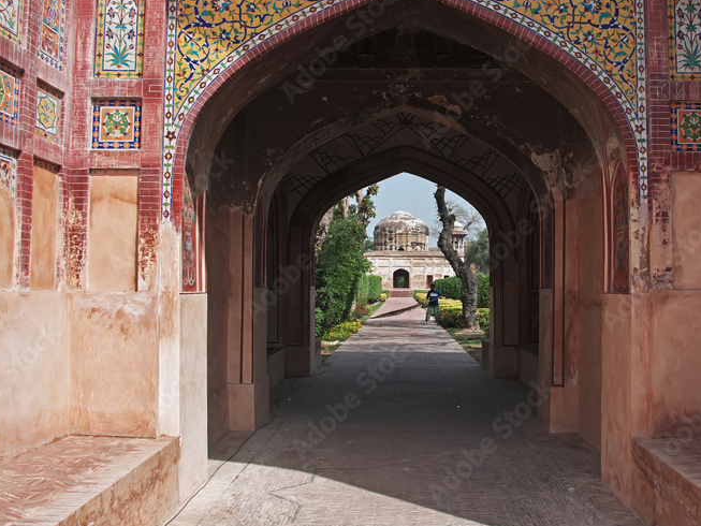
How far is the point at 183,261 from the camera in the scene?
5.13 meters

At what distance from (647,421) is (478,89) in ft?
13.0

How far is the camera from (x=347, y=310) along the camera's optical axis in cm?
2203

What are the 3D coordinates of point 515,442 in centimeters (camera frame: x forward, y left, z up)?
(689, -165, -180)

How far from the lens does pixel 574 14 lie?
4.87m

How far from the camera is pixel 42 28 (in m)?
4.62

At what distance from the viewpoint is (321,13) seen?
16.4 ft

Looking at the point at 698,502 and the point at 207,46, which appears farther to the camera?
the point at 207,46

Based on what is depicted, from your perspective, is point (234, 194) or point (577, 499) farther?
point (234, 194)

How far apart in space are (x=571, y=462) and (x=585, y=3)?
3855 mm

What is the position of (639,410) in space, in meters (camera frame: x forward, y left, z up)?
(4.66, -1.98, -1.01)

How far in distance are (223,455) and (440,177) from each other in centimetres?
602

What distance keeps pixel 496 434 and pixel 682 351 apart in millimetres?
3032

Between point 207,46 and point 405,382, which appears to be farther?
point 405,382

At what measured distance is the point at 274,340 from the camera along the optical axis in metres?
11.4

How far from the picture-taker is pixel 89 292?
16.1 ft

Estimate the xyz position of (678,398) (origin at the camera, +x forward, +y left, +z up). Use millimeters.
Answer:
(4601, -2234, -925)

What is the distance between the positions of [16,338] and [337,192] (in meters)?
7.11

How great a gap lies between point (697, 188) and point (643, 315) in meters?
0.96

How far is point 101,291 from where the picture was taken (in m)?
4.92

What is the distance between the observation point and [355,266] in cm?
1994

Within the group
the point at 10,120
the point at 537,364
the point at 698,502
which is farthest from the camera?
the point at 537,364

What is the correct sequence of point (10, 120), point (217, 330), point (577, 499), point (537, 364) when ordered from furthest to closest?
point (537, 364)
point (217, 330)
point (577, 499)
point (10, 120)
